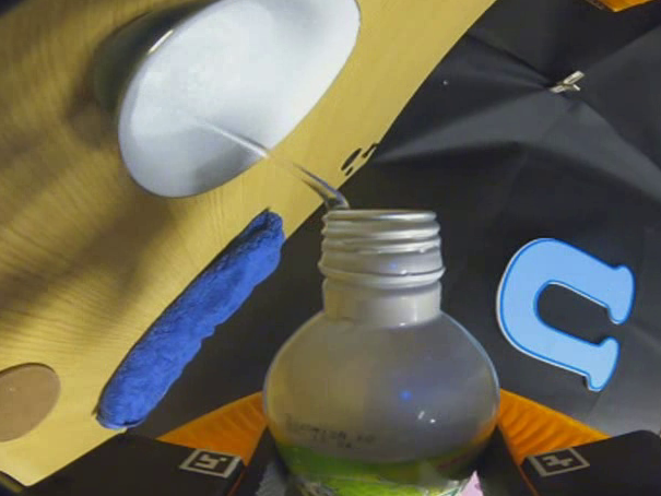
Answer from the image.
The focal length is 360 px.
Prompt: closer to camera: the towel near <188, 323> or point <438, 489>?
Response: Point <438, 489>.

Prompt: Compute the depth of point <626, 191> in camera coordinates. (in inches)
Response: 19.0 inches.

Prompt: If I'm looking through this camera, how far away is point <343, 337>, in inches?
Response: Around 3.1 inches.

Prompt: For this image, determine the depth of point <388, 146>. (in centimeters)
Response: It's 65.1 centimeters away.

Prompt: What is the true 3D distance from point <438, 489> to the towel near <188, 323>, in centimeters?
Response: The distance is about 29.5 centimeters.

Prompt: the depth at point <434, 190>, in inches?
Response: 24.4 inches from the camera.

